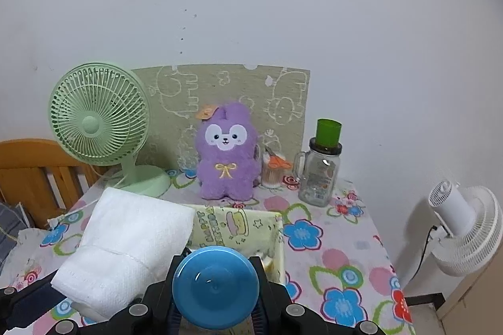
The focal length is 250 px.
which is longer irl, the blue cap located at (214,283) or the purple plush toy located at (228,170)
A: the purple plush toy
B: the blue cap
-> A
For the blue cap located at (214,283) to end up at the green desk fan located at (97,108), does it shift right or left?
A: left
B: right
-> A
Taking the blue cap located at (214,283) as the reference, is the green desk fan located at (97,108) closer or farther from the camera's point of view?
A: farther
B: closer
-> A
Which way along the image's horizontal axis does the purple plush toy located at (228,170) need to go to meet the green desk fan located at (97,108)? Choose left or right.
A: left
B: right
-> A
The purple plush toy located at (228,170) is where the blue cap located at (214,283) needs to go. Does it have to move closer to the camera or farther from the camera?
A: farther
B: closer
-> A
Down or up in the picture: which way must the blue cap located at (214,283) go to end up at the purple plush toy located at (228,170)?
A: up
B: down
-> A
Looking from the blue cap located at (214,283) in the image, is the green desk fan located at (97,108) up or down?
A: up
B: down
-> A
